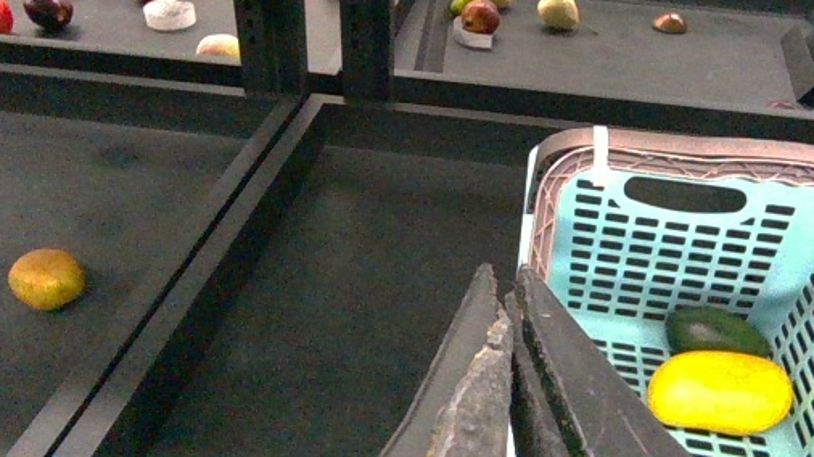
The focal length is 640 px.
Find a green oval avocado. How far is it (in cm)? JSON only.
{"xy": [692, 327], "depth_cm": 57.0}
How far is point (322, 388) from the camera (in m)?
0.570
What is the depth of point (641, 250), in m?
0.589
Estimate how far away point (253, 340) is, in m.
0.613
